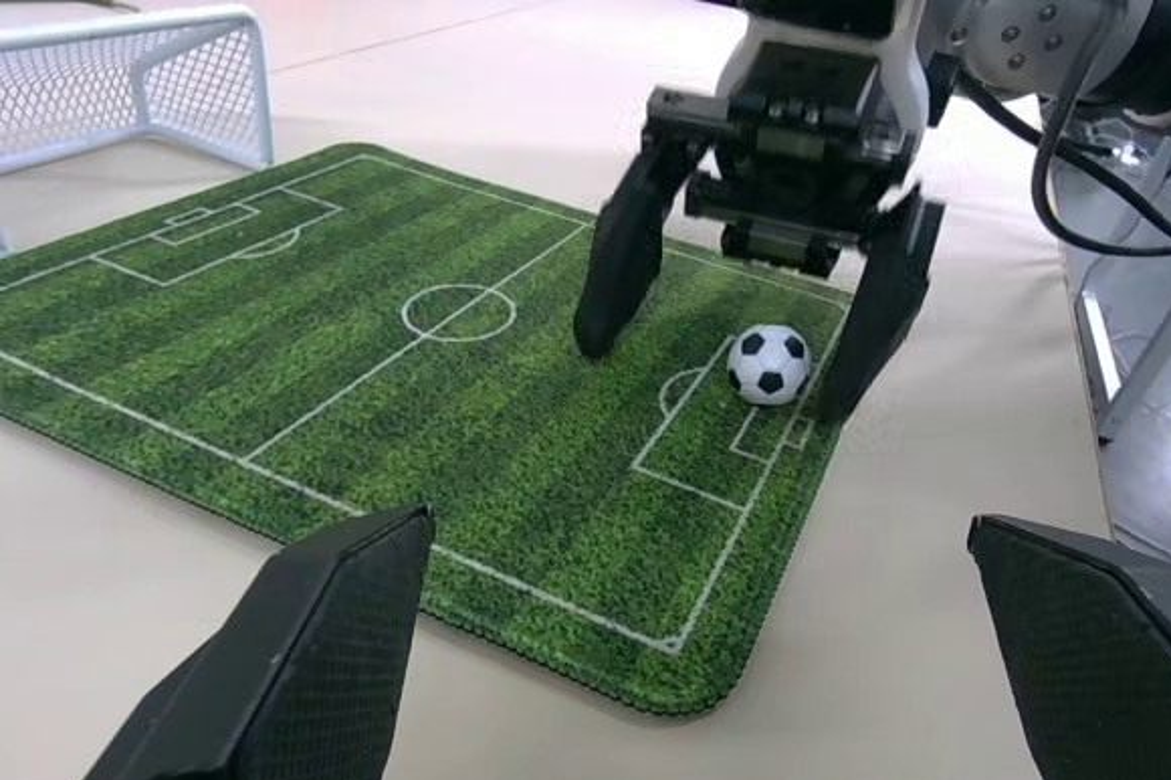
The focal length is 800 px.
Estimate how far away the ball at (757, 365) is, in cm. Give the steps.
Actual size ~ 2.4 cm
Opposite edges: (727, 365), (810, 365)
Size in pixels = 810 - 727 = 83 px
Distance from the camera = focal length * actual size / size in pixels = 800 * 2.4 / 83 = 23.1 cm
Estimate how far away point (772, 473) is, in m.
0.211
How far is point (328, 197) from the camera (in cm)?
30.4
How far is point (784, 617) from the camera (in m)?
0.176
